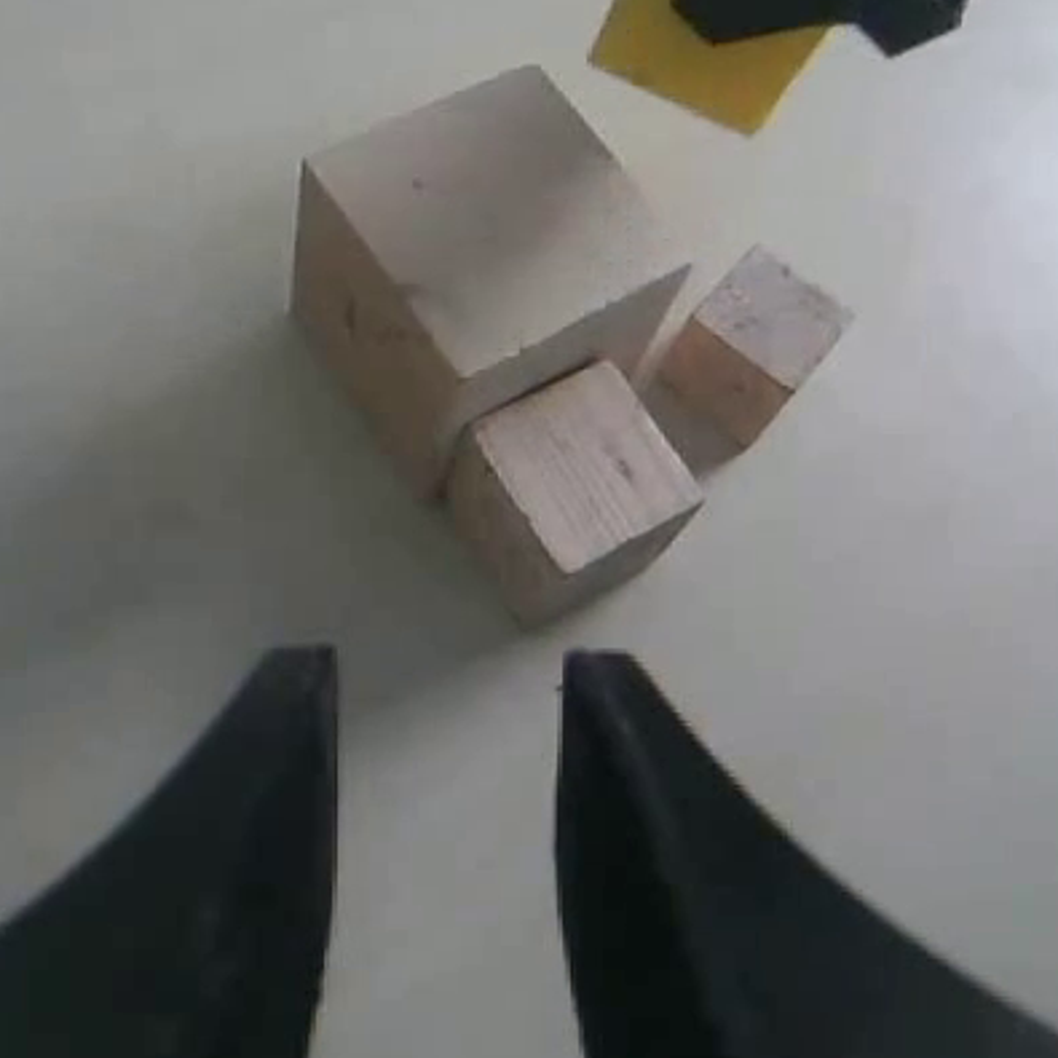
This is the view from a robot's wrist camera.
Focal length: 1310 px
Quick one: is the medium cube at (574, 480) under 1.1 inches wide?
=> no
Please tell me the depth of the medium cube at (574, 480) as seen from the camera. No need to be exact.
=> Close to 14 inches.
